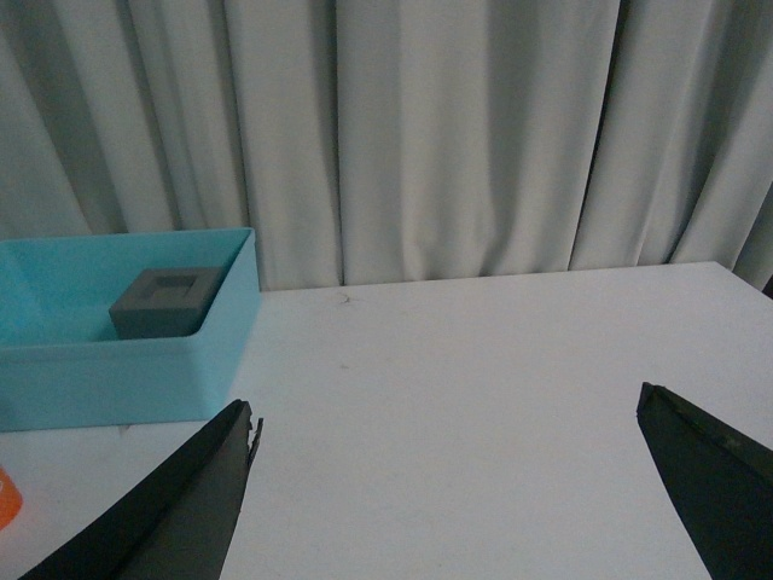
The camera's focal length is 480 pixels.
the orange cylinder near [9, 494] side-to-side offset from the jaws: left by 30 centimeters
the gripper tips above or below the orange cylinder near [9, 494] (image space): above
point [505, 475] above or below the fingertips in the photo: below
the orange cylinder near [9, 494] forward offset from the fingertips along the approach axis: 17 centimeters
